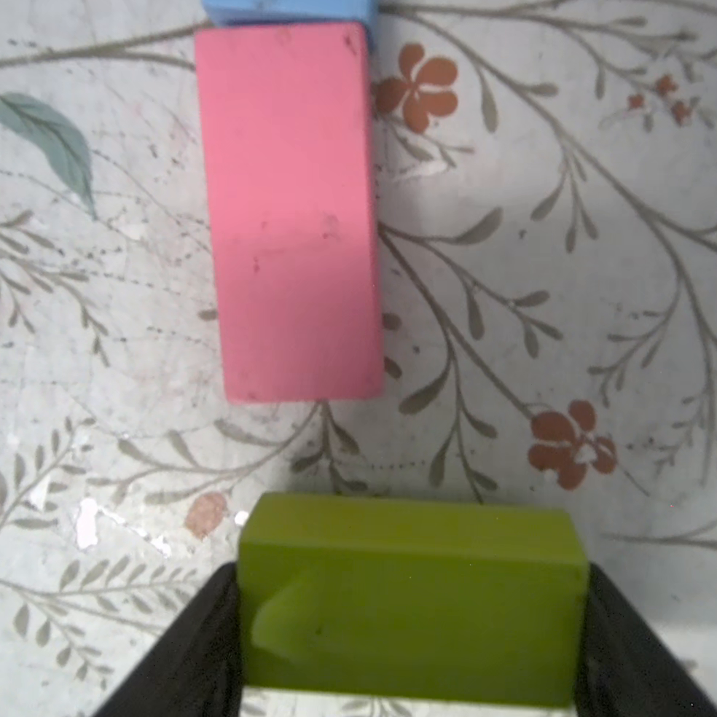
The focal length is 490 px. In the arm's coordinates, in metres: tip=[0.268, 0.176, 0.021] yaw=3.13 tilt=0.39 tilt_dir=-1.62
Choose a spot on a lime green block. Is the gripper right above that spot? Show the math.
Lime green block: at (408, 601)
Going straight down, the gripper lands at: (416, 591)
Offset right in the image ≈ -0.001 m
Offset up in the image ≈ 0.006 m, after correcting for the viewing angle (in raw pixels, the point is below the landing spot)
Image right, in the arm's axes = (cos(yaw), sin(yaw)) = (cos(3.13), sin(3.13)) = (-1.000, 0.012)
Image up, in the arm's axes = (-sin(yaw), cos(yaw)) = (-0.012, -1.000)
Move = offset right · image right + offset up · image up = -0.001 · (-1.000, 0.012) + 0.006 · (-0.012, -1.000) = (0.001, -0.006) m
Target = tip + move = (0.268, 0.176) + (0.001, -0.006) = (0.269, 0.170) m
Length of the move = √(0.001² + (-0.006)²) = 0.006 m
Lined up (within 0.02 m)? 0.006 < 0.02, so yes
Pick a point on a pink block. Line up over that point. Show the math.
Pink block: at (293, 208)
Going straight down, the gripper lands at: (416, 591)
Offset right in the image ≈ -0.022 m
Offset up in the image ≈ 0.069 m
Image right, in the arm's axes = (cos(yaw), sin(yaw)) = (cos(3.13), sin(3.13)) = (-1.000, 0.012)
Image up, in the arm's axes = (-sin(yaw), cos(yaw)) = (-0.012, -1.000)
Move = offset right · image right + offset up · image up = -0.022 · (-1.000, 0.012) + 0.069 · (-0.012, -1.000) = (0.021, -0.069) m
Target = tip + move = (0.268, 0.176) + (0.021, -0.069) = (0.289, 0.107) m
Length of the move = √(0.021² + (-0.069)²) = 0.072 m
Lined up before moving (within 0.02 m)? 0.072 ≥ 0.02, so no
